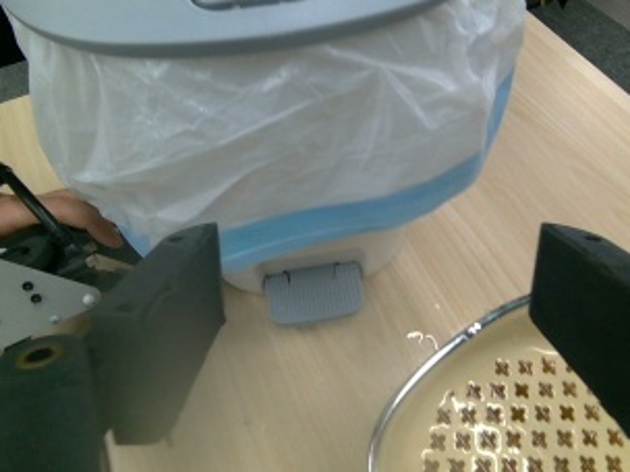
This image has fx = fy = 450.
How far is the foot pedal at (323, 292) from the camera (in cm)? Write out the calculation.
True size ≈ 6.7 cm
Opposite edges: (268, 302), (361, 286)
Size in pixels = √((361 − 268)² + (302 − 286)²) = 94 px
Depth = focal length × true size / size in pixels = 450 × 6.7 / 94 = 32.1 cm
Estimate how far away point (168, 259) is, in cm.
8.2
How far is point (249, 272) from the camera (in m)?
0.307
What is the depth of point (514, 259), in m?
0.358
